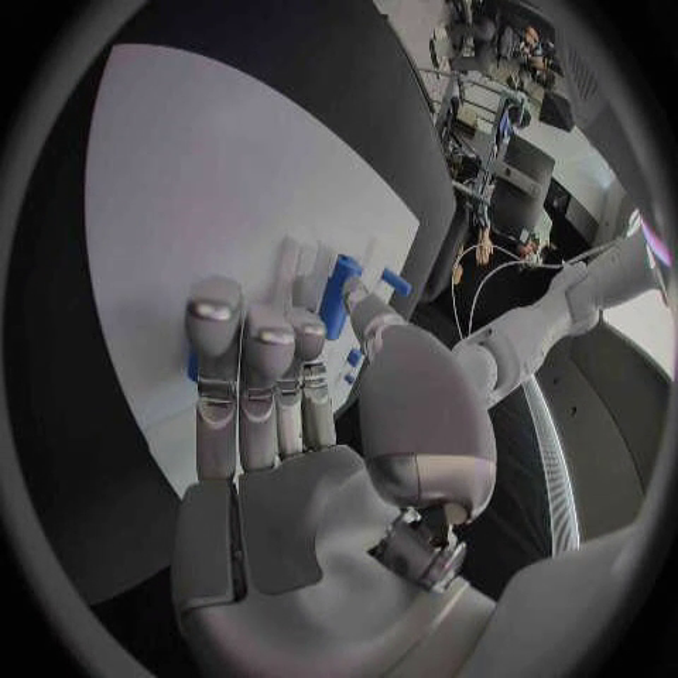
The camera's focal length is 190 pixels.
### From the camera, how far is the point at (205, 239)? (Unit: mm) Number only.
84

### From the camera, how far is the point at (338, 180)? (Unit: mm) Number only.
127

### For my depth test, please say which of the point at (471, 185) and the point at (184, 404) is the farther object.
point at (471, 185)

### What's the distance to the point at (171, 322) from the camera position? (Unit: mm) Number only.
88

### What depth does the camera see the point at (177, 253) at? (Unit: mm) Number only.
75

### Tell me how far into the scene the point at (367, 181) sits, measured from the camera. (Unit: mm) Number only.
150

